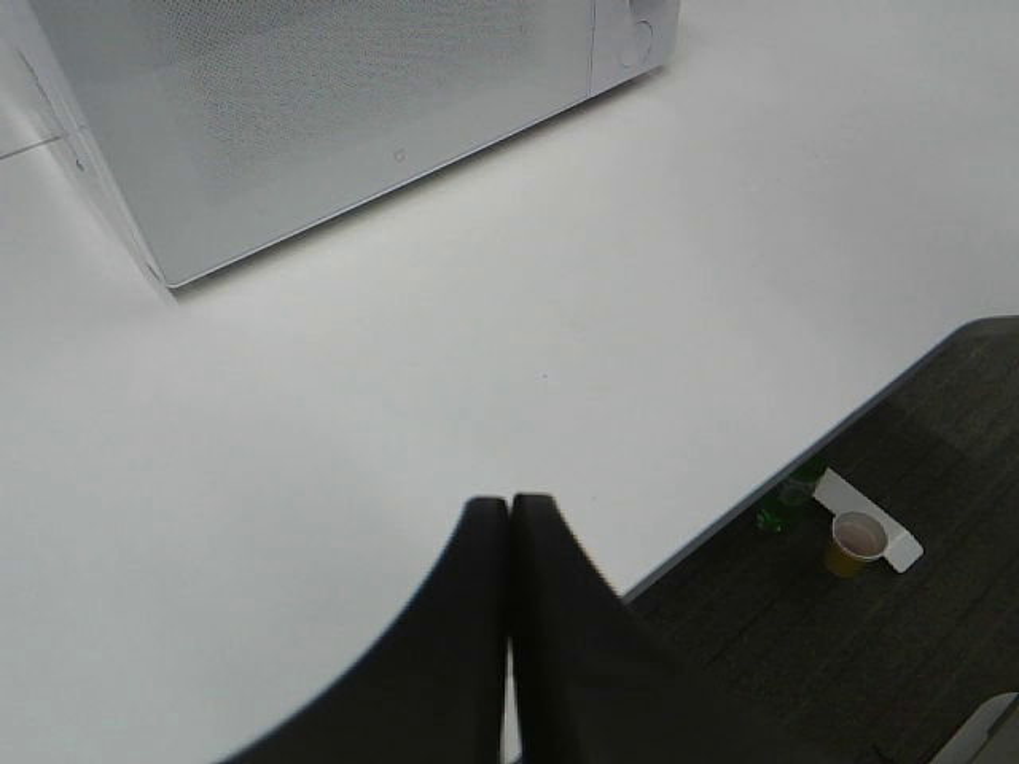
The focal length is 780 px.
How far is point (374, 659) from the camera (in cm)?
7.5
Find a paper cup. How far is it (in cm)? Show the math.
Location: (857, 545)
Edge pixels: (850, 577), (864, 515)
Size in pixels = sqrt((864 - 850)^2 + (577 - 515)^2) = 64 px
True size ≈ 9.4 cm
Depth = focal length * true size / size in pixels = 780 * 9.4 / 64 = 114.6 cm
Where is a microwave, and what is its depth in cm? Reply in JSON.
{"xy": [228, 123], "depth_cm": 45.8}
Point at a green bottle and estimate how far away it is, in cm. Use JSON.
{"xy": [780, 510], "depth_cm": 120.4}
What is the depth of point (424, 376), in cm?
46.6
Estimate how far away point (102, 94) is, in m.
0.405
